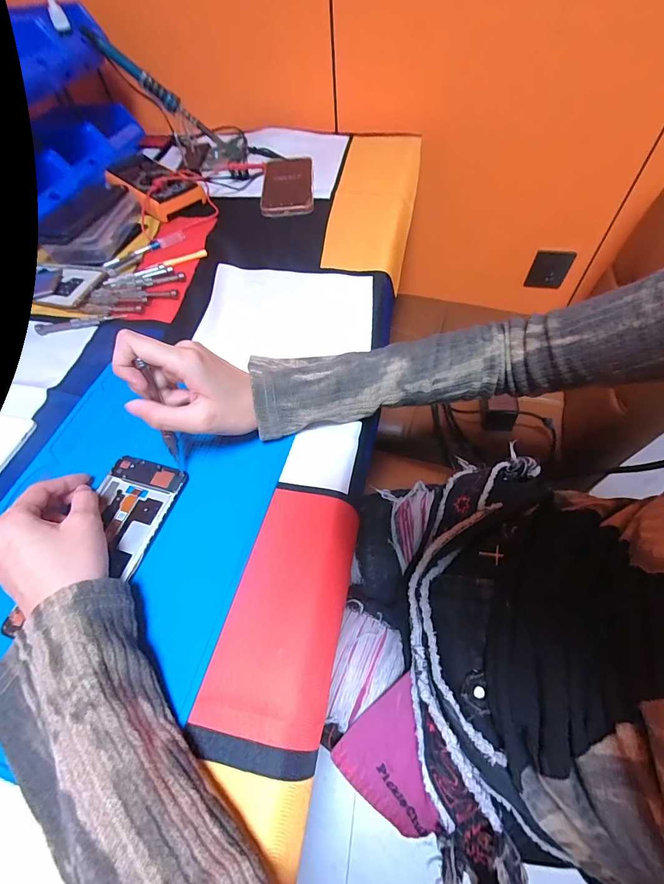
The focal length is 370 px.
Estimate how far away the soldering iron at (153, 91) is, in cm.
62.3
